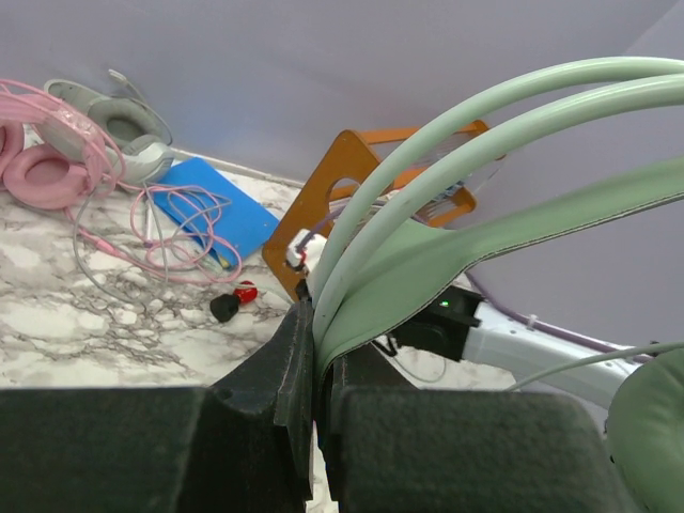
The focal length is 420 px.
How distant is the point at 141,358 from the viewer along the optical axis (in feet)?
1.831

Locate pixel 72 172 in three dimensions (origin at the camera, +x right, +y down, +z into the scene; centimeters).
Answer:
(-38.2, -12.5, 57.9)

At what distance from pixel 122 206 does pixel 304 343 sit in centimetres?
68.4

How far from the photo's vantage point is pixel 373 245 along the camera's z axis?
0.100m

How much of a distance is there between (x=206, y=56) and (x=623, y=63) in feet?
2.350

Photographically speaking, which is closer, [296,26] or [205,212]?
[296,26]

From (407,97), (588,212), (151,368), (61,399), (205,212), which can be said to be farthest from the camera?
(407,97)

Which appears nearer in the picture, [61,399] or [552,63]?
[61,399]

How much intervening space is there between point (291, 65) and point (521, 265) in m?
0.706

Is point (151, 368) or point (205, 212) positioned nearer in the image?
point (151, 368)

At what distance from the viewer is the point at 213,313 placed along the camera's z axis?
2.127ft

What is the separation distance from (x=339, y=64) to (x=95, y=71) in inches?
15.77

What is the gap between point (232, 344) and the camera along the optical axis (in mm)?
642

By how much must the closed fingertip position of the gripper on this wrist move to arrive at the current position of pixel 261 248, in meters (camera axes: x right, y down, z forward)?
(-0.151, -0.043, 0.633)

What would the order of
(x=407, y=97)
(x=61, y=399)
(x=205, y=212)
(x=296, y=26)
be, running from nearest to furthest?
(x=61, y=399)
(x=296, y=26)
(x=205, y=212)
(x=407, y=97)

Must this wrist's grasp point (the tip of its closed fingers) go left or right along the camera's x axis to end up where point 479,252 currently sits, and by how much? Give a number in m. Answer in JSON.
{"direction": "right", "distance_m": 0.038}

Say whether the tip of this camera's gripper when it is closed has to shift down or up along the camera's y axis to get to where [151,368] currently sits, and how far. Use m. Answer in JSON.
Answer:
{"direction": "down", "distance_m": 0.124}

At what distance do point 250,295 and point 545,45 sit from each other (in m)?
0.735

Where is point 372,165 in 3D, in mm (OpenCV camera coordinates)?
(37, -132, 574)

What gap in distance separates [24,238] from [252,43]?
0.449 m

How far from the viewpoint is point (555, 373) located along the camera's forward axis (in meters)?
0.437

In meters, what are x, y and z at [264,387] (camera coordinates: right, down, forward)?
(-0.015, 0.023, 0.076)

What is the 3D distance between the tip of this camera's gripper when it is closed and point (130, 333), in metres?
0.515

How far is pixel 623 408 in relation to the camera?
18.6 cm

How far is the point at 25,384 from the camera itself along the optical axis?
1.554 feet

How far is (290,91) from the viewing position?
0.767 m

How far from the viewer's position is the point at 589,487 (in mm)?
29
